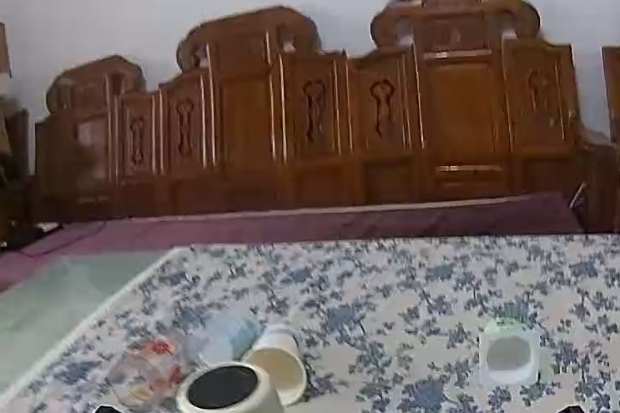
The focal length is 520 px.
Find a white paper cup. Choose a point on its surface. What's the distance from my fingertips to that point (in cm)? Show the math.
Where the fingertips would meet: at (344, 412), depth ≈ 12.9 cm
White paper cup: at (274, 350), depth ≈ 52.7 cm
Ahead = object depth − fingertip depth = 52.7 − 12.9 = 39.8 cm
Right of the fingertips ≈ -6.9 cm
Down from the fingertips ≈ 4.6 cm
Total distance = √(ahead² + right² + down²) = √(39.8² + (-6.9)² + 4.6²) = 40.7 cm
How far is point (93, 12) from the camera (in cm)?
173.7
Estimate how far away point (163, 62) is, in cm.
175.1
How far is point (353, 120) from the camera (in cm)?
157.4
